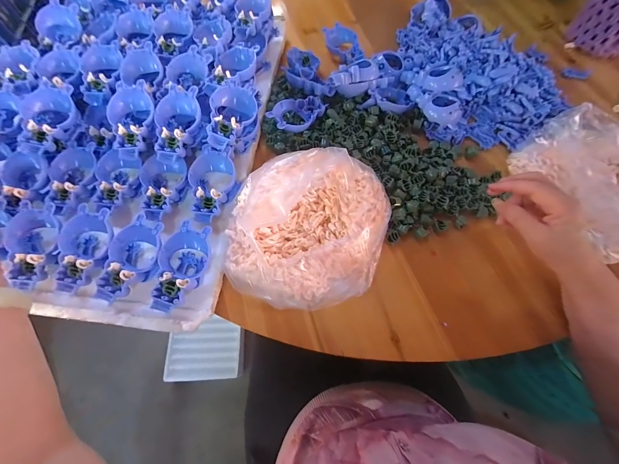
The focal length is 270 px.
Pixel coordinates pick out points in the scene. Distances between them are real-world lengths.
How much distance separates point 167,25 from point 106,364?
109.9 cm

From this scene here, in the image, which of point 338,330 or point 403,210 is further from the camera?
point 403,210

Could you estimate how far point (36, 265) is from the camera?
32.4cm

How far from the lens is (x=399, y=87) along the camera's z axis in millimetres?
485

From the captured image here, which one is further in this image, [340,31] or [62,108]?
[340,31]

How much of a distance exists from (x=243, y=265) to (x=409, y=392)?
1.019 ft

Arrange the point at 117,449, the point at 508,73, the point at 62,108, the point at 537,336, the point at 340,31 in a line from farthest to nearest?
1. the point at 117,449
2. the point at 340,31
3. the point at 508,73
4. the point at 62,108
5. the point at 537,336

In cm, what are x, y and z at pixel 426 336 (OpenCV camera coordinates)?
(14.1, 12.5, 33.0)

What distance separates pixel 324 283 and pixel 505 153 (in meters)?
0.355

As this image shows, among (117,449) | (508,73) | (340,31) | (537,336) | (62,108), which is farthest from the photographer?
(117,449)

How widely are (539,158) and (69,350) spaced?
4.656 feet

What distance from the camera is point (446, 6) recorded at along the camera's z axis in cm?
54.9

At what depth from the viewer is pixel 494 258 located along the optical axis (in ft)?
1.209

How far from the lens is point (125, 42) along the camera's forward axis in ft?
1.411

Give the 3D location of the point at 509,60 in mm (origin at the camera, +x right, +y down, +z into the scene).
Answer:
(327, -280, 449)

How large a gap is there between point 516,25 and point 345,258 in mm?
694

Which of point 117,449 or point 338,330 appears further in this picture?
point 117,449

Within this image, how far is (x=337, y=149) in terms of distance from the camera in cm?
31.4

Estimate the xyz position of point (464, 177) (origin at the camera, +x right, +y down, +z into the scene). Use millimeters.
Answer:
(227, -80, 402)

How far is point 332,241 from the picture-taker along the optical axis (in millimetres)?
354

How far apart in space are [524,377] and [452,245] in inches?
23.94

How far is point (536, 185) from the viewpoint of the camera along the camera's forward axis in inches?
11.47

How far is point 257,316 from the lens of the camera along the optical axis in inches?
13.51
